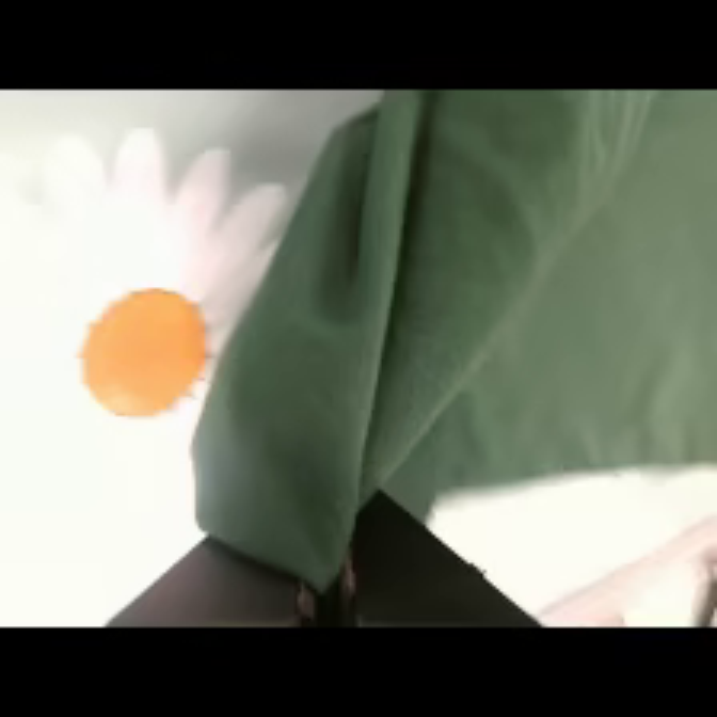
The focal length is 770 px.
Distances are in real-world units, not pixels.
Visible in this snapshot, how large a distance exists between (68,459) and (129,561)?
0.04m

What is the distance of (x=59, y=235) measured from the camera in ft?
0.61

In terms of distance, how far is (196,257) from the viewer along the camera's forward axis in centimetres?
21.3

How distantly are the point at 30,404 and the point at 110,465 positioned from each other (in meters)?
0.03

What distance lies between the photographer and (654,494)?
0.46 metres

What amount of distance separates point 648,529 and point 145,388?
368 mm

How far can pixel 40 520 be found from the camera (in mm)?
209

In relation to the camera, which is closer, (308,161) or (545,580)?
(308,161)

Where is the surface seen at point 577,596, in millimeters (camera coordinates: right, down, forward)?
(141, 131, 444)

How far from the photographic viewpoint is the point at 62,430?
204mm

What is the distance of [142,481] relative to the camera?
226 mm

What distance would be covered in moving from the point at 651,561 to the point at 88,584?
15.33 inches

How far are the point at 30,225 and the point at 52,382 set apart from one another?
41 millimetres

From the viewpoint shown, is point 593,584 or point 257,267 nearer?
point 257,267

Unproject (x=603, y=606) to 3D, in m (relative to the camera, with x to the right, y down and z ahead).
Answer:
(0.165, 0.145, 0.472)

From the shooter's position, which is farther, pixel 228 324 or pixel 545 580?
pixel 545 580

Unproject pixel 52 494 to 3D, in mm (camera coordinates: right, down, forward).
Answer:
(-76, 34, 209)

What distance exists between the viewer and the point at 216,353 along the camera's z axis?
228 mm

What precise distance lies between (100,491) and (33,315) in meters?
0.06

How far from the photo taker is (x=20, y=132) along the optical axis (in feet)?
0.57

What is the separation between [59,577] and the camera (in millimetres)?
220
